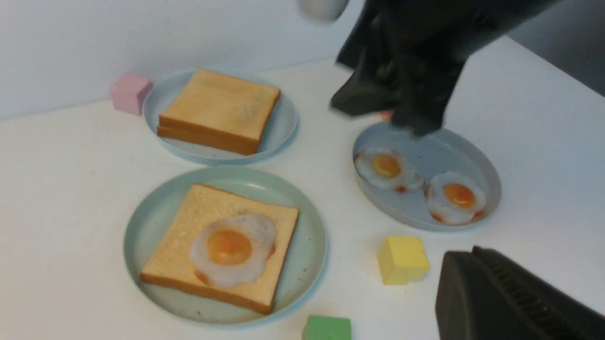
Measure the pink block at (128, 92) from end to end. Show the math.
True size ~ 4.6 cm
Opposite edges: (122, 111), (135, 76)
Apparent size = sqrt((135 - 122)**2 + (111 - 76)**2) = 37 px
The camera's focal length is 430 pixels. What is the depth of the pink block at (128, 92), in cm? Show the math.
Depth = focal length * true size / apparent size = 430 * 4.6 / 37 = 53.5 cm
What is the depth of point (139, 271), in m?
0.38
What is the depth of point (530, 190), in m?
0.55
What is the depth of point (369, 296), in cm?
40.1
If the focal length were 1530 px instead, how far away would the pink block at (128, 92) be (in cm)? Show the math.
Depth = focal length * true size / apparent size = 1530 * 4.6 / 37 = 190.2 cm
